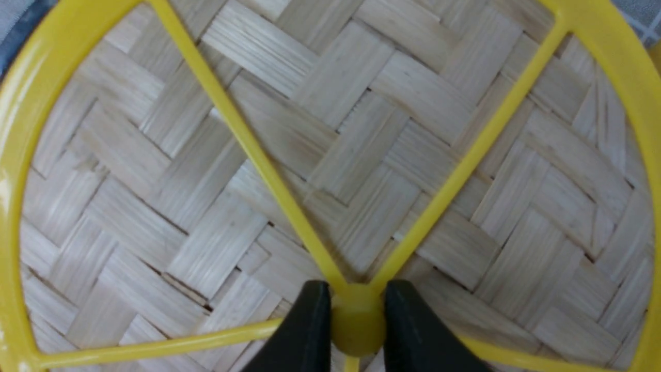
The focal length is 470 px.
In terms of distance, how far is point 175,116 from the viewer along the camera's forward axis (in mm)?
129

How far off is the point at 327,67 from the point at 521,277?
0.255ft

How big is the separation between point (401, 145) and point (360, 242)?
2.9 cm

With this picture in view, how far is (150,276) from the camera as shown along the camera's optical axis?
130mm

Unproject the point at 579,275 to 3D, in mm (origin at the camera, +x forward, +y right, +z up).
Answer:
(130, 66, -22)

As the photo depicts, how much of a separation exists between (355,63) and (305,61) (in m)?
0.014

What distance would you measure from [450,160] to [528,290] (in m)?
0.042

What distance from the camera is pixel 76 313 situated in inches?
5.24

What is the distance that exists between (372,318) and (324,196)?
1.38 inches

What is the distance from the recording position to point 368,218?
0.419ft

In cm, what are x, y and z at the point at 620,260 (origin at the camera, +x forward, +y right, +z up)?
(13.1, 7.8, -1.8)

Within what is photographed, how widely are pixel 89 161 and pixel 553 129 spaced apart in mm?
129

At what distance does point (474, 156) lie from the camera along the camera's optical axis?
12.6cm

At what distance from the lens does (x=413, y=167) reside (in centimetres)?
12.7

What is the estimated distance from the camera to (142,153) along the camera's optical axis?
0.428 feet

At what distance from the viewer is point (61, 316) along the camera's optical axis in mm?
134

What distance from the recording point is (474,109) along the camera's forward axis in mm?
126

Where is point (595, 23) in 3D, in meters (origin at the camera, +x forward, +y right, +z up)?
(0.128, 0.069, 0.046)
